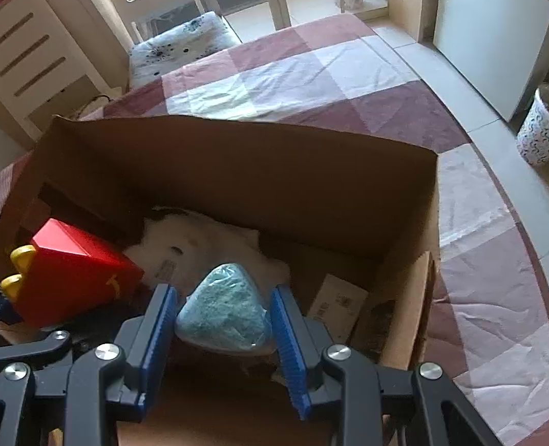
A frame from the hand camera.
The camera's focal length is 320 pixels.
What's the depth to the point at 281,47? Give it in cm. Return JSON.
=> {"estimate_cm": 39.4}
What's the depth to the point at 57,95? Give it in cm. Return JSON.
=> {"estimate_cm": 87.2}
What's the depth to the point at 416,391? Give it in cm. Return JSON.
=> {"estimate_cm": 7.0}
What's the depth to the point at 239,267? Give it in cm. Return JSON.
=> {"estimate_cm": 12.4}
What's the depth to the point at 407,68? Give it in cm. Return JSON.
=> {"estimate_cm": 34.5}
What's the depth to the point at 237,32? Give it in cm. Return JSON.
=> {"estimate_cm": 146.6}
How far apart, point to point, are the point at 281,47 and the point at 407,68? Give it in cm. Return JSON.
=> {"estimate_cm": 17.7}
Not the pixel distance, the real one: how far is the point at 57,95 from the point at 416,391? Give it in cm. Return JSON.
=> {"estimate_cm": 125.1}
